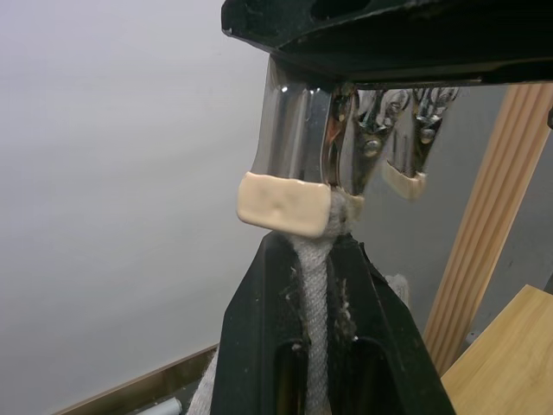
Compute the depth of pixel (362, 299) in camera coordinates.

Depth: 2.6 inches.

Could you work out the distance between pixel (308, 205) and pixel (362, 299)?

Roughly 0.9 inches.

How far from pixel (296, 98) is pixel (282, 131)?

That's roughly 0.3 inches.

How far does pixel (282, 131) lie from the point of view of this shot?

2.9 inches from the camera.

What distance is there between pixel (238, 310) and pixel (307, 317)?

~0.6 inches

